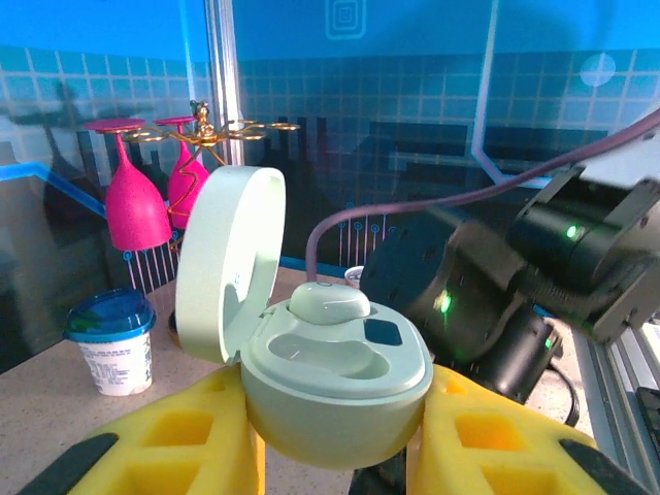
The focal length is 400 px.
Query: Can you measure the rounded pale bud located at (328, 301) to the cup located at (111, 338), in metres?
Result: 0.434 metres.
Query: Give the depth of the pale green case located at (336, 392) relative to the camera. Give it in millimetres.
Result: 66 millimetres.
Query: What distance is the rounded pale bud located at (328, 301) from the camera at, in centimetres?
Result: 9.2 centimetres.
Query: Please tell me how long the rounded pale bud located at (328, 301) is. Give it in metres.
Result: 0.019 metres.
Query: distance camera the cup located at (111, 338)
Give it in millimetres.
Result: 442 millimetres.
